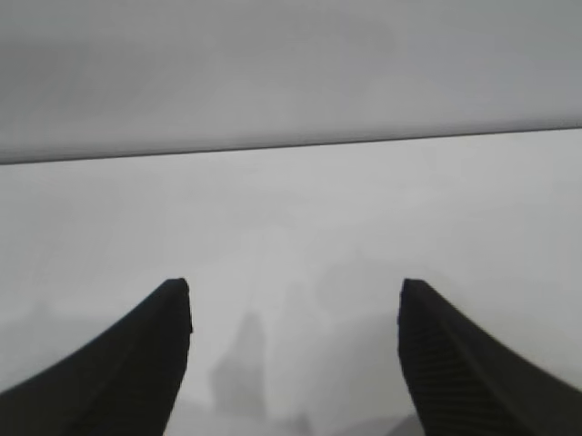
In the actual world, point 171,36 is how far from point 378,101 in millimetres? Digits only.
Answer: 147
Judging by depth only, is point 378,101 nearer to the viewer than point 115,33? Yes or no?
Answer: no
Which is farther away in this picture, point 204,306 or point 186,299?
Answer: point 204,306
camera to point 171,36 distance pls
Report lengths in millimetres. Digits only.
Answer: 239
